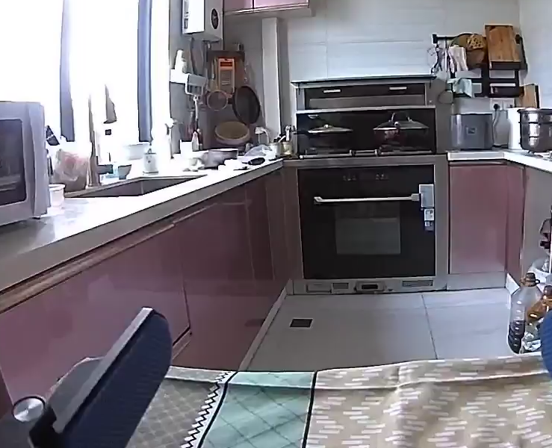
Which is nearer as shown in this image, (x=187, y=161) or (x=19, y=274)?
(x=19, y=274)

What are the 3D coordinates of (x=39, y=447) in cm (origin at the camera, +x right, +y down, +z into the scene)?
(-4.5, 4.1, 6.9)

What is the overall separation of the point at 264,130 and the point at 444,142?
115.3 cm

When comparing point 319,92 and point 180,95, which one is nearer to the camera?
point 180,95

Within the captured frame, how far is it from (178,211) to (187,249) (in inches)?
4.68

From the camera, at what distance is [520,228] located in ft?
7.020

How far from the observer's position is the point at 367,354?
1926 mm

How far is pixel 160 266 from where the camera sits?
1.152 meters

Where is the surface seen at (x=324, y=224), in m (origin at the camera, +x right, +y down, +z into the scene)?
(0.272, 0.002, 2.580)

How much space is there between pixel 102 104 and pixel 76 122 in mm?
402

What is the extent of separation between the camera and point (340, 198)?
2.525 meters

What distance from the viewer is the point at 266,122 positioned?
3.027 m

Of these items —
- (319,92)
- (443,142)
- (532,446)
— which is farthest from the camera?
(319,92)

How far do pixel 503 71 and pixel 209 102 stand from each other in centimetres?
194.1

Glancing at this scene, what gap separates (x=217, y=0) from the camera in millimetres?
2625

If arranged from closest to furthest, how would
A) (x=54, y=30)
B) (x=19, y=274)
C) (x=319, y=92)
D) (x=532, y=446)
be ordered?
(x=532, y=446)
(x=19, y=274)
(x=54, y=30)
(x=319, y=92)

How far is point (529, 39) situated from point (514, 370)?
9.209 ft

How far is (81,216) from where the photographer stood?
97.9cm

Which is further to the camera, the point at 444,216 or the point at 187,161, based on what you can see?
the point at 444,216

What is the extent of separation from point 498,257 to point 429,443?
2409 millimetres

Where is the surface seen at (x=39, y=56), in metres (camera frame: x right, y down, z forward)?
(-0.952, -0.613, 1.541)

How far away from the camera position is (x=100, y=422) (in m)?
0.082

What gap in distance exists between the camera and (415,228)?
8.137ft
